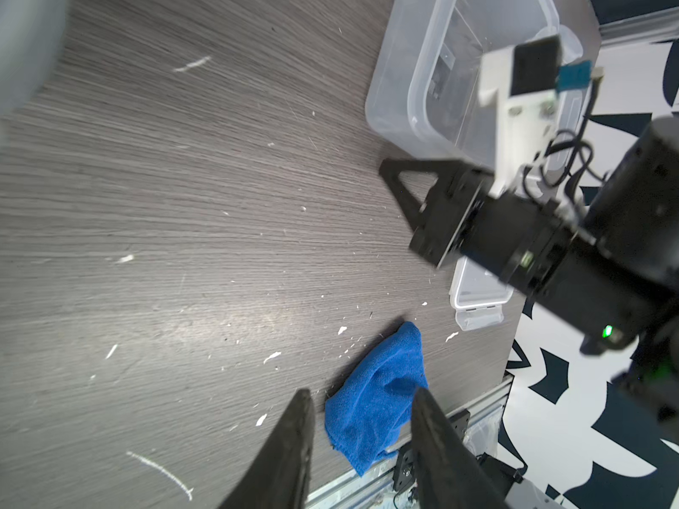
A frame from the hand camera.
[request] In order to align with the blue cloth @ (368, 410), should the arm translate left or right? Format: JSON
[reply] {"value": "right"}
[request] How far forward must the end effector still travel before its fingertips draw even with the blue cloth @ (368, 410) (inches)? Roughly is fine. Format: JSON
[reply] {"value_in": 6}
